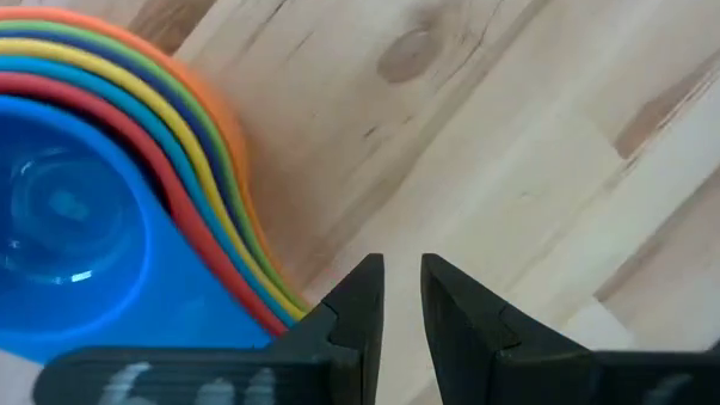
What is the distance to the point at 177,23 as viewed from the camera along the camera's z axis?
0.140 meters

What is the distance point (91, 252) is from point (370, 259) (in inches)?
2.79

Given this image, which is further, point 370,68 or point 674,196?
point 674,196

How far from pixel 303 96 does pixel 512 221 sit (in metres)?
0.111

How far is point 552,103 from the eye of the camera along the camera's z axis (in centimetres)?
16.9

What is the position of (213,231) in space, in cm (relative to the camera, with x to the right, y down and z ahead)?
(-3.5, 0.7, 9.2)

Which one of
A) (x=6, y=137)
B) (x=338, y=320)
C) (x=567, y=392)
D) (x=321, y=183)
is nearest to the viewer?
(x=567, y=392)

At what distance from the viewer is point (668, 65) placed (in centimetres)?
17.3

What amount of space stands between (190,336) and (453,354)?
6.2cm

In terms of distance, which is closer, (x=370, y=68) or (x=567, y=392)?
(x=567, y=392)

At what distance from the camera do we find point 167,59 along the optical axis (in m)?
0.093

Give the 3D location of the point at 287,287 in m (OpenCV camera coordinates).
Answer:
(-0.021, 0.024, 0.111)

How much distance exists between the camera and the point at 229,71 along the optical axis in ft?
0.480

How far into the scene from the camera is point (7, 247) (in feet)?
0.308

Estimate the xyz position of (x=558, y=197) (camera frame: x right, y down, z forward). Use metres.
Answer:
(0.095, -0.002, 0.182)

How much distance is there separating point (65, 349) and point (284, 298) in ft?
0.165

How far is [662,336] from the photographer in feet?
0.711

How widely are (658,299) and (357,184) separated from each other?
7.26 inches

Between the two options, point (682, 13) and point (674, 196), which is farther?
point (674, 196)

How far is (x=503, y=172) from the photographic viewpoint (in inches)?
6.86

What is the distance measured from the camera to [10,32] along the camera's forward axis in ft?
0.269

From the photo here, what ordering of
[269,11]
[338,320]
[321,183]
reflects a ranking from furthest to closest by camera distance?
[321,183]
[269,11]
[338,320]

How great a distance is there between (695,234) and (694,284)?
0.032 m
